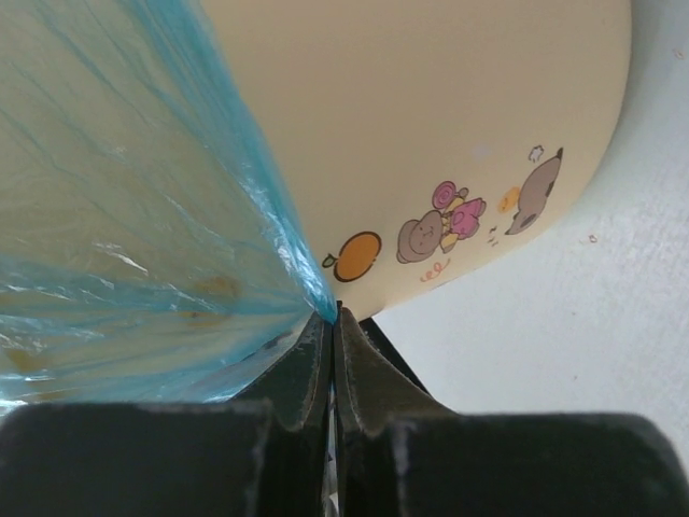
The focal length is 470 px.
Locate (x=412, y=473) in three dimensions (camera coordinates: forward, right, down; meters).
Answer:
(0.030, 0.004, 0.014)

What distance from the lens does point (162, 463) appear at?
3.0 centimetres

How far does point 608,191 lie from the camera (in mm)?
211

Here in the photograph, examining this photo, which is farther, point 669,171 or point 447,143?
point 669,171

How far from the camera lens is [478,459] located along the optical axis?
3.0 cm

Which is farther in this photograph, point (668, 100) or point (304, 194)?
point (668, 100)

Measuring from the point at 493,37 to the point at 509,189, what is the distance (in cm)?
5.6

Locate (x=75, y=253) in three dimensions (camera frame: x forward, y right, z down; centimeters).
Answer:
(10.3, -6.1, -0.1)

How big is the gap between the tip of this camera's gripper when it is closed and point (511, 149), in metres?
0.083

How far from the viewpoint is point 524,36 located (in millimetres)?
142

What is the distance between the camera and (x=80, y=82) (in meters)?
0.093

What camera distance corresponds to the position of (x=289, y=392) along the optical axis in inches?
3.10

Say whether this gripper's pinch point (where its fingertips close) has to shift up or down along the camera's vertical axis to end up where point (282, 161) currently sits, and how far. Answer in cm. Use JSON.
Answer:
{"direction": "up", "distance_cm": 4.2}

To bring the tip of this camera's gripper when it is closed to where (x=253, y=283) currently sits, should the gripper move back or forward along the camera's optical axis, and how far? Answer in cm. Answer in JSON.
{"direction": "back", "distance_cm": 2.4}

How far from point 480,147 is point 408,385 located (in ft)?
0.317

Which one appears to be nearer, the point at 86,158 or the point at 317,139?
the point at 86,158

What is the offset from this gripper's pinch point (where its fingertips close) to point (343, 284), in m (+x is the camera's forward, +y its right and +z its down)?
(0.002, 0.004, -0.008)

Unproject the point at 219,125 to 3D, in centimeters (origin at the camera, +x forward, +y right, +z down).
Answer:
(10.6, -2.9, -3.1)

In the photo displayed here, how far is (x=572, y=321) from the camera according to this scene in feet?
0.835

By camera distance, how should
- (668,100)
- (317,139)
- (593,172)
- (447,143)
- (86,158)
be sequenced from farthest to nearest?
1. (593,172)
2. (668,100)
3. (447,143)
4. (317,139)
5. (86,158)

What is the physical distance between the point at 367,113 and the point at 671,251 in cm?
15.1

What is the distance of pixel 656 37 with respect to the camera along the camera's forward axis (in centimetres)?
17.4

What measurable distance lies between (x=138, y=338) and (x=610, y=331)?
0.723ft

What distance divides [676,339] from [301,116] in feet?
0.630

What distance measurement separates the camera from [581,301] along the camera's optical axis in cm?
24.4

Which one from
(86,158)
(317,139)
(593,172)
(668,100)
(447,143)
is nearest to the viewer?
(86,158)

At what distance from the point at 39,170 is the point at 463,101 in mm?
113
